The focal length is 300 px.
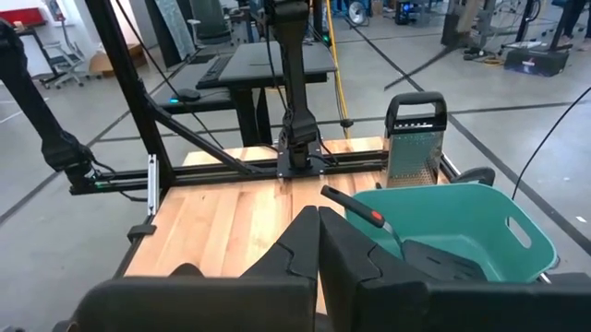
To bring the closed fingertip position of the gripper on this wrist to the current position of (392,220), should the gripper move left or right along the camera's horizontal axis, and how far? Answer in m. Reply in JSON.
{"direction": "right", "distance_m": 0.179}

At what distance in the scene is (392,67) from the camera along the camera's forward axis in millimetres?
4405

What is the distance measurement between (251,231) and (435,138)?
43.3 cm

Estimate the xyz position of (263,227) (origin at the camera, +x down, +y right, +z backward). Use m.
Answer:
(0.131, -0.065, -0.661)

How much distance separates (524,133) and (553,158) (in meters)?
0.411

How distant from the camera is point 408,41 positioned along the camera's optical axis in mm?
5594

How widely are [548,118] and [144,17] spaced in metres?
5.691

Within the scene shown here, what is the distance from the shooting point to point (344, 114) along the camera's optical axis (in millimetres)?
1428

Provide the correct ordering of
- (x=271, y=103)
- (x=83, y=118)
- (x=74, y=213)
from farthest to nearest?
1. (x=83, y=118)
2. (x=271, y=103)
3. (x=74, y=213)

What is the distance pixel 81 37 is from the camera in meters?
5.275

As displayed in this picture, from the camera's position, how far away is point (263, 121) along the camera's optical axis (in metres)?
1.437

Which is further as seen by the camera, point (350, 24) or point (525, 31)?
point (350, 24)

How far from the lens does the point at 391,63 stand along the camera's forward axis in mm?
4614

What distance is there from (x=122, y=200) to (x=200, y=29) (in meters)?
3.733

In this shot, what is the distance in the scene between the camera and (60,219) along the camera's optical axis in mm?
2127

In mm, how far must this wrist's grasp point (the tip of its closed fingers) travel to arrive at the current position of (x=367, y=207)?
417

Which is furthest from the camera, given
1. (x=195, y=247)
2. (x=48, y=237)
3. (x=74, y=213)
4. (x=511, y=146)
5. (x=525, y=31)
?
(x=525, y=31)

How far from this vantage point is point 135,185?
0.825 meters

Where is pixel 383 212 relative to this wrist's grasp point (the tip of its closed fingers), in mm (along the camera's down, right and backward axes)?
(64, 158, -448)

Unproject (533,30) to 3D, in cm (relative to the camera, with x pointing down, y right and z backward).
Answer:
(-202.7, 354.1, -436.5)

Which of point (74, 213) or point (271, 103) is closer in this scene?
point (74, 213)

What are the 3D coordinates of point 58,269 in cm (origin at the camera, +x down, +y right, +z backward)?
(59.8, -137.9, -174.2)

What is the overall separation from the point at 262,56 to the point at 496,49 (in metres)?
4.640

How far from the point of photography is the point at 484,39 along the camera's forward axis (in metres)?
4.519

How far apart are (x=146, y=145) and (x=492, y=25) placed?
5717 mm

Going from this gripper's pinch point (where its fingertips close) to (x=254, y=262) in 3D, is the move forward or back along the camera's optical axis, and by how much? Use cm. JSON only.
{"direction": "forward", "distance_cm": 47.4}

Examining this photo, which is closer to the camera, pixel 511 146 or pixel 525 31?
pixel 511 146
